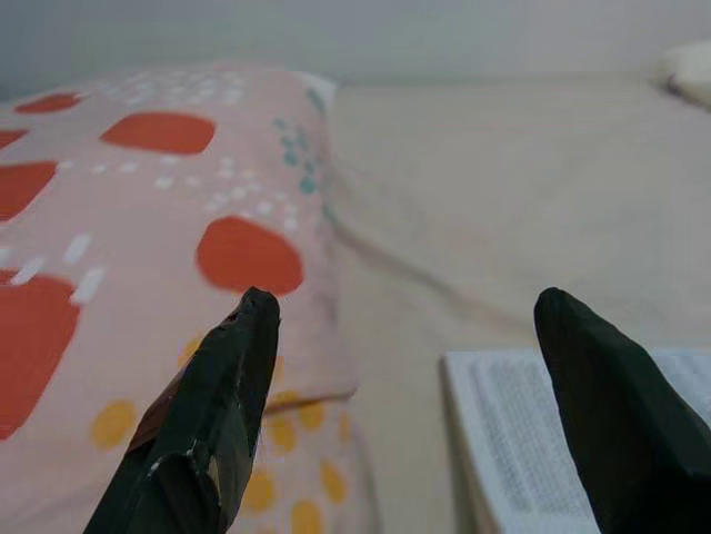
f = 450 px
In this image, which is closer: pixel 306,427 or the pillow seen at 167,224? Pixel 306,427
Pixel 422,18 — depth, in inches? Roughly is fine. 32 in
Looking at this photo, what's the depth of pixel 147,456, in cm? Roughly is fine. 6 cm
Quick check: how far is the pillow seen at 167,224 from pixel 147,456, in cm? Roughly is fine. 16 cm
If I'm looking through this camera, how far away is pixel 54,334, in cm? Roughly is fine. 15 cm
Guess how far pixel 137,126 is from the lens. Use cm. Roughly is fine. 26 cm
